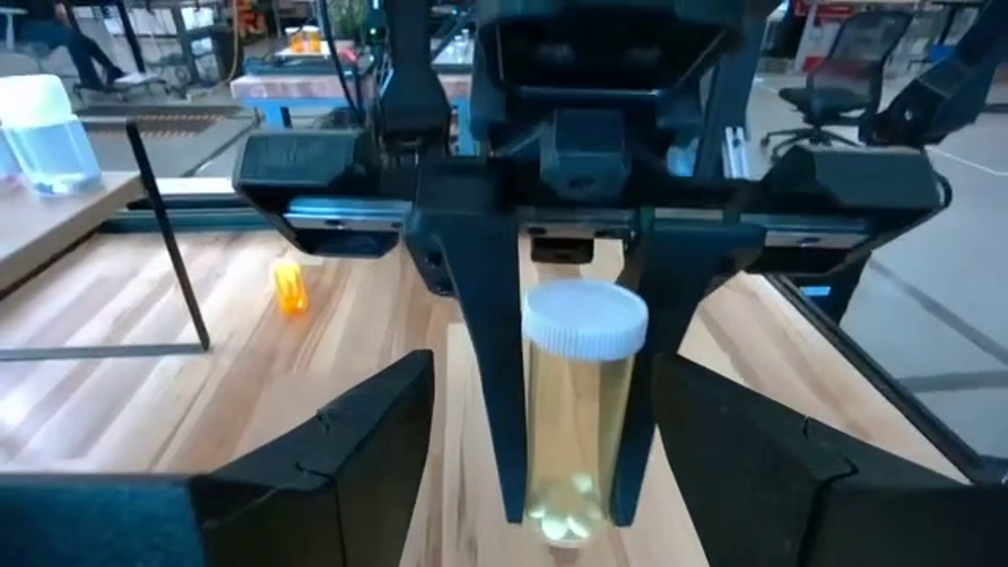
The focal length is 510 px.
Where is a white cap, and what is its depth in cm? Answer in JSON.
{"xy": [586, 314], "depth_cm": 11.0}
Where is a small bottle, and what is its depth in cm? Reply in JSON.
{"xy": [289, 282], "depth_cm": 46.5}
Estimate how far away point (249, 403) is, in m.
0.36
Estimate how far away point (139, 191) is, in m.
0.33
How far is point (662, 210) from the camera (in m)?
0.13
